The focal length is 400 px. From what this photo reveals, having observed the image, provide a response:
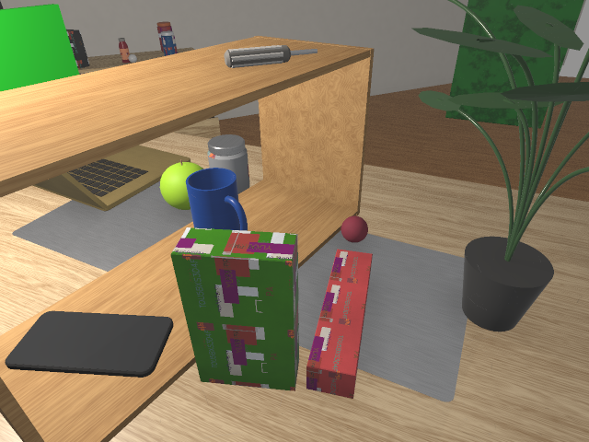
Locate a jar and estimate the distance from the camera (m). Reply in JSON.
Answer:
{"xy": [230, 157], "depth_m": 0.672}

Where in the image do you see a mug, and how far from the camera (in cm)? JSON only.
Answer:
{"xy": [215, 201], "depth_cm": 52.6}

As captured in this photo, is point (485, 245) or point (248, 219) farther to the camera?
point (248, 219)

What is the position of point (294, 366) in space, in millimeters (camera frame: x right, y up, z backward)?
(0, -136, -374)

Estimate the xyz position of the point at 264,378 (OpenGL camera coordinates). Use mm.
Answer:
(-29, -154, -387)

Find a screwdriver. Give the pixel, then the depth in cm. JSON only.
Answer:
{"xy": [261, 55], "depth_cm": 43.6}

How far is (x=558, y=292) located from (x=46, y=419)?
58.3 centimetres

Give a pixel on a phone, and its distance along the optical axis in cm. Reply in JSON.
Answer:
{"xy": [92, 343], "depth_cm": 42.4}

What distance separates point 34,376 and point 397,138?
259.4 centimetres

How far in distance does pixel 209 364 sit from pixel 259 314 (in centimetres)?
9.2

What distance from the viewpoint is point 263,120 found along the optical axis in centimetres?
68.3

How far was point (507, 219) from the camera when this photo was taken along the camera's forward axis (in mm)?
641

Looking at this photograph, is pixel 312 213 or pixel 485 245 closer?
pixel 485 245

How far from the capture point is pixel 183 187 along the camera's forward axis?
2.070 ft

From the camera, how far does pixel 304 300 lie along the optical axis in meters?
0.496

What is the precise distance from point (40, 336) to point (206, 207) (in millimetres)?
235

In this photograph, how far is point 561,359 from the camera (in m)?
0.419

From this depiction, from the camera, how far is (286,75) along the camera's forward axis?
40.8 cm

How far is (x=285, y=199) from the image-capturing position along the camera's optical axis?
0.688 m

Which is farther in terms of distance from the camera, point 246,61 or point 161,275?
point 161,275

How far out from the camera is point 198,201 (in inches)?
20.79
